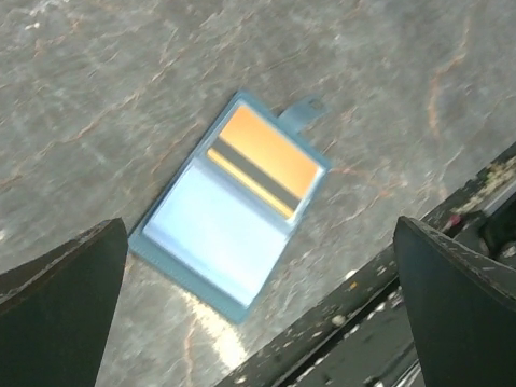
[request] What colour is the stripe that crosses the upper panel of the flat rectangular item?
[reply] The stripe is dark grey or black.
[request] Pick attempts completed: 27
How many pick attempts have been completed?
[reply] 27 pick attempts have been completed.
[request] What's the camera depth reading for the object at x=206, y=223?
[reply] About 340 mm
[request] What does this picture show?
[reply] A flat rectangular item with a blue-grey frame, an orange panel and a pale panel lies on a dark speckled stone-like surface, with two dark gripper fingers at the lower edges.
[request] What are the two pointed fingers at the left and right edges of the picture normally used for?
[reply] They are normally used for gripping and picking up objects.
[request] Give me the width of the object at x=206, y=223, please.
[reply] About 102 mm
